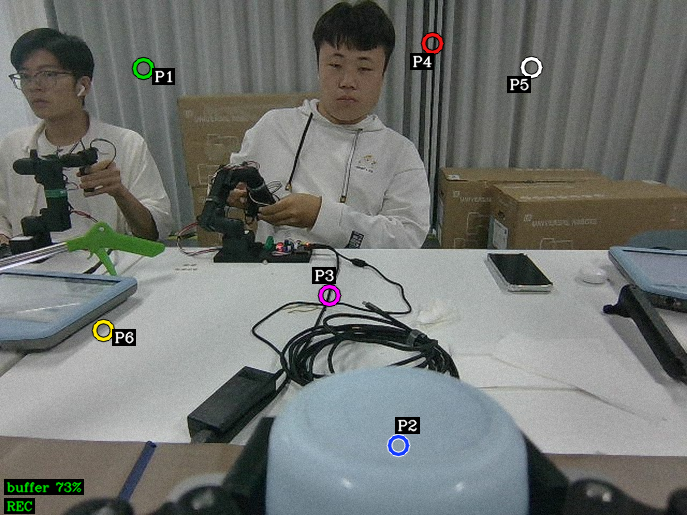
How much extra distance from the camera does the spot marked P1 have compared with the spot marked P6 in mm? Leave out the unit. 2334
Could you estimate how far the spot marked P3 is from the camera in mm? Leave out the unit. 872
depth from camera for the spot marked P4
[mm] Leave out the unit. 2997
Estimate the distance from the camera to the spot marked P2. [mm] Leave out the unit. 109
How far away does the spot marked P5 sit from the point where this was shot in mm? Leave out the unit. 3038
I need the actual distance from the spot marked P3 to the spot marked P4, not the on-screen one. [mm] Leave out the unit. 2578
